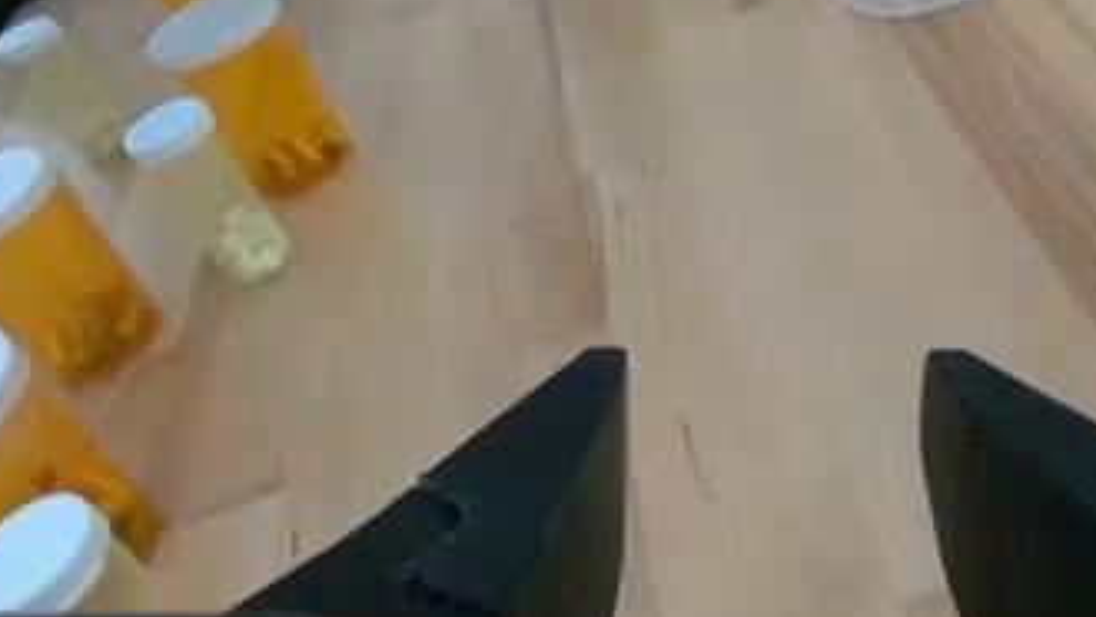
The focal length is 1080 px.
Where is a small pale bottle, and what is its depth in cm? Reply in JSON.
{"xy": [217, 217], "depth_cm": 34.4}
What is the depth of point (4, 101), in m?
0.558
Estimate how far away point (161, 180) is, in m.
0.331
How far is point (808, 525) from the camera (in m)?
0.226
